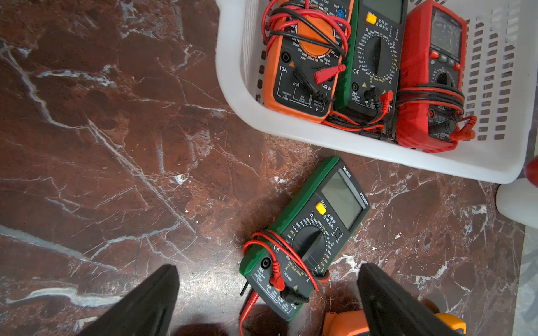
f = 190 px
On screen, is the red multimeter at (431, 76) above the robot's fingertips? Yes.
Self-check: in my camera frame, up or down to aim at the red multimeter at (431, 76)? Up.
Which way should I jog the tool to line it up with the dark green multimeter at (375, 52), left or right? Right.
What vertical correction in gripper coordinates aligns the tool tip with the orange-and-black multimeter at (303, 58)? Up 94 millimetres.
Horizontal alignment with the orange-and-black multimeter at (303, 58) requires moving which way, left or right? Right.
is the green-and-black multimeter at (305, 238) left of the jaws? No.
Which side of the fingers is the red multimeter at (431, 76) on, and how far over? Right 201 millimetres.
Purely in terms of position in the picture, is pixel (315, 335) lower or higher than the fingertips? Lower.
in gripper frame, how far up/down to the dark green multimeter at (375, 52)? Up 101 millimetres.
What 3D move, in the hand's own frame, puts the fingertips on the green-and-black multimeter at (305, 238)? Right 42 millimetres, down 71 millimetres, forward 89 millimetres.
